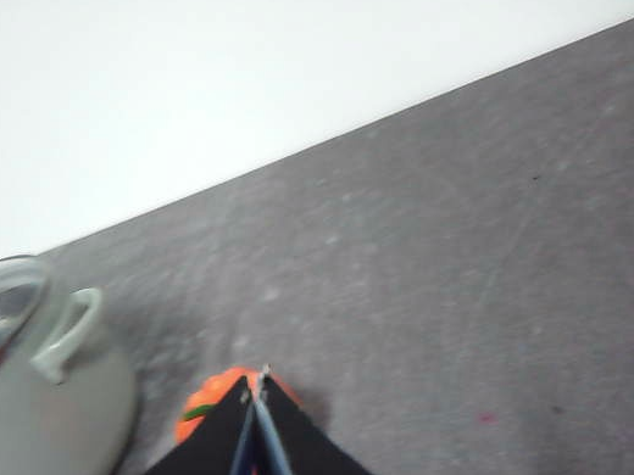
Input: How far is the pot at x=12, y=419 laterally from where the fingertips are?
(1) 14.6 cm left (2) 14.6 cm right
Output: (1)
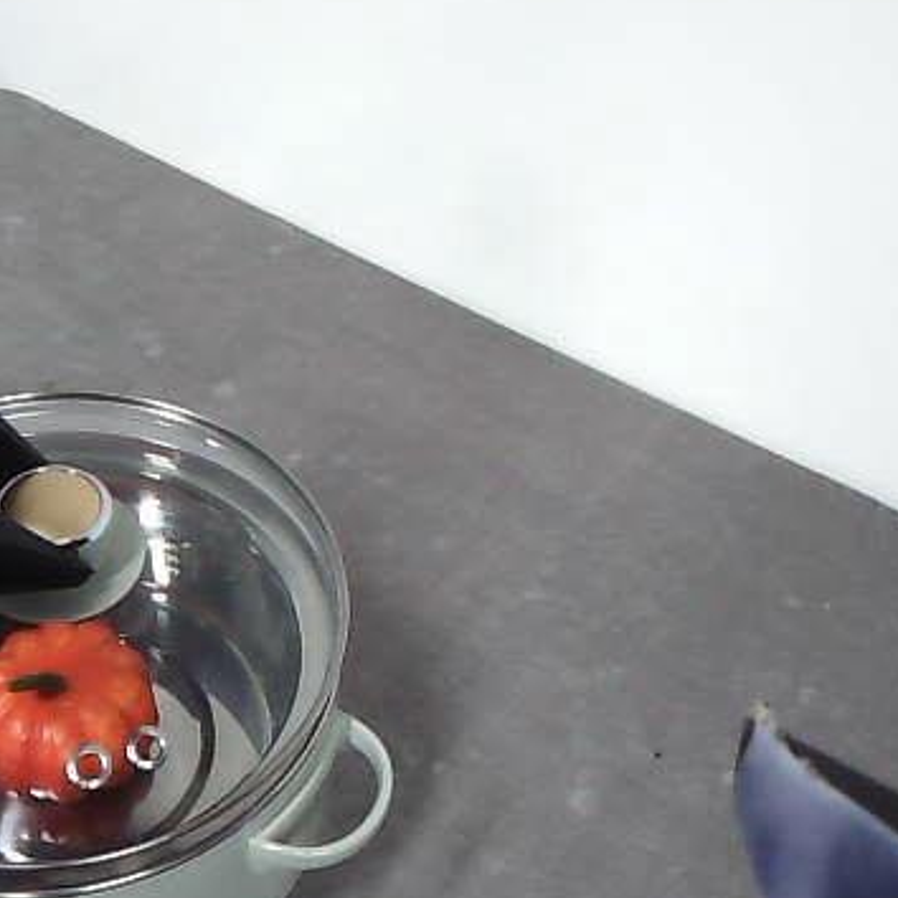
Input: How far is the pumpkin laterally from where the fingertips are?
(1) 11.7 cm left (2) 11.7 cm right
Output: (1)
